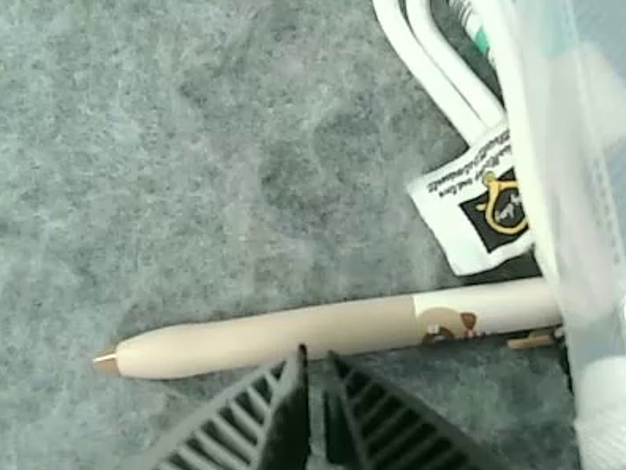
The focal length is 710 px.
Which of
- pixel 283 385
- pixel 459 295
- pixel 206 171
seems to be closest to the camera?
pixel 283 385

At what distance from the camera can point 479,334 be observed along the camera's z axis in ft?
0.478

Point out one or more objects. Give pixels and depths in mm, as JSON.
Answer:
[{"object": "beige pen", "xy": [290, 336], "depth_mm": 148}]

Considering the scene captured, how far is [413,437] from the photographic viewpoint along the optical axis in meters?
0.107

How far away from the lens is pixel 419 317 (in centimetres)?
14.7

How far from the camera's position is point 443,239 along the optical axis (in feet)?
0.505

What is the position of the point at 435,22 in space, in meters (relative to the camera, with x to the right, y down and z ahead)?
(0.029, -0.049, 0.168)

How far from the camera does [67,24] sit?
0.607ft

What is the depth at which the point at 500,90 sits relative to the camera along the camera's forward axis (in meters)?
0.165

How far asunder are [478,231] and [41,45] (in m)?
0.115

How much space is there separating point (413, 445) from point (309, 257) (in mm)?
63

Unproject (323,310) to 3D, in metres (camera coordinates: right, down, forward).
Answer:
(0.002, 0.016, 0.151)

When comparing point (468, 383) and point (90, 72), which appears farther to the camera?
point (90, 72)

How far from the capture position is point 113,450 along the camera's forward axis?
0.502ft

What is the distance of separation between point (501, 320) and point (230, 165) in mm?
71

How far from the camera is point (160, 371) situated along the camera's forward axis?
15.1cm

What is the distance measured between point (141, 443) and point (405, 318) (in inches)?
2.43

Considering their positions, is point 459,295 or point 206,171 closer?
point 459,295
